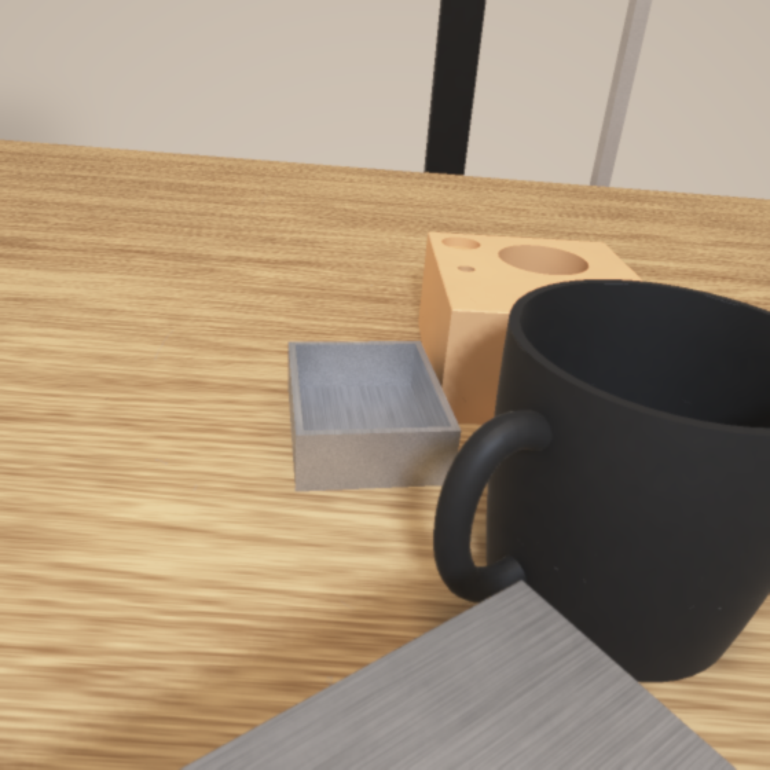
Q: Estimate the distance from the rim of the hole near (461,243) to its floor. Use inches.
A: 0.2
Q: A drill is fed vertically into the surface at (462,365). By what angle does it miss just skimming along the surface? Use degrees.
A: 0
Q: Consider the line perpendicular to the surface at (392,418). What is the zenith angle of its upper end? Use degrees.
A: 0
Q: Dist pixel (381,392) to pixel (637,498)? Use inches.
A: 7.0
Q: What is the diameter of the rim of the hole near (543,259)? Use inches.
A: 1.8
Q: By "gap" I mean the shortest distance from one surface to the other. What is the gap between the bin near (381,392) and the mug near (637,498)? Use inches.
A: 0.9
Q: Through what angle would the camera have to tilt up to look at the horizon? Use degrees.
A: 29
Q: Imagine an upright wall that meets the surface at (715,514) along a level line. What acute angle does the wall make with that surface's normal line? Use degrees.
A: 89
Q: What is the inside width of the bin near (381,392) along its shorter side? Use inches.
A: 2.2
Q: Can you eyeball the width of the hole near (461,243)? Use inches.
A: 0.8
